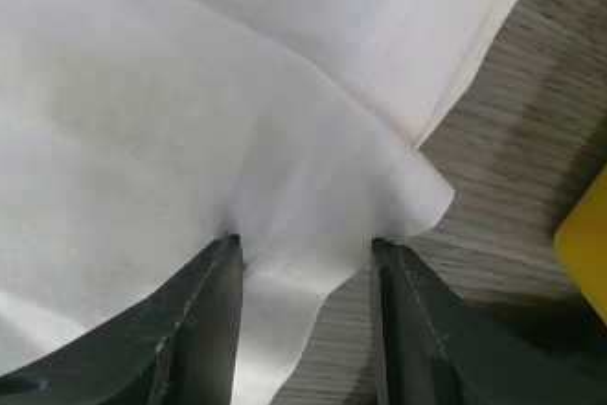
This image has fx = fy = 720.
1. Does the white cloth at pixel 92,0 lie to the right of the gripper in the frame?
Nope.
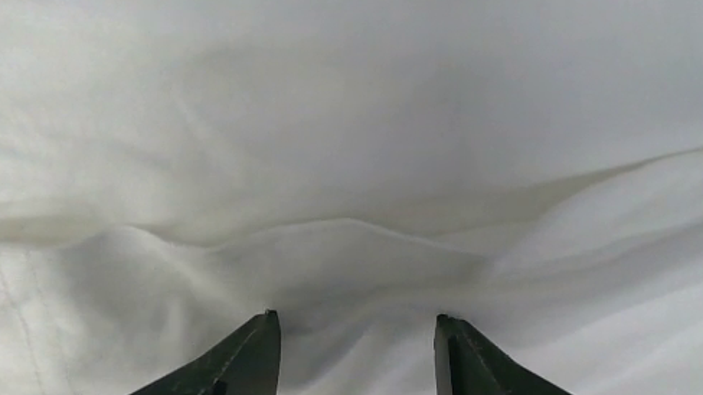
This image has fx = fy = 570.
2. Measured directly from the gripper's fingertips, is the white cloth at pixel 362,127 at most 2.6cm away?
Nope.
